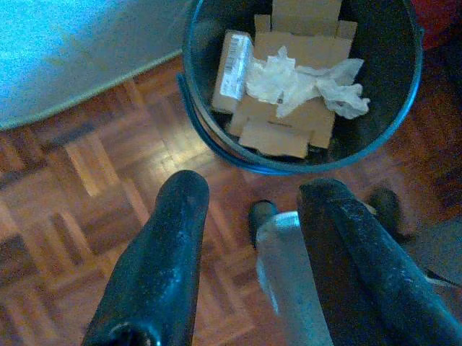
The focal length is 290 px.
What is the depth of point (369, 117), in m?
0.426
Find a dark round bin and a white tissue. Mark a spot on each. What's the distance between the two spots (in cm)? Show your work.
Dark round bin: at (390, 96), depth ≈ 38.8 cm
White tissue: at (275, 82), depth ≈ 48.6 cm
Offset across the image ≈ 15.0 cm
Depth offset = 48.6 - 38.8 = 9.8 cm
Total distance = sqrt(offset across the image^2 + depth offset^2) = sqrt(15.0^2 + 9.8^2) = 17.9 cm
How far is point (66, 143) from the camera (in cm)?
66.4
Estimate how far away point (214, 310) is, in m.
0.659
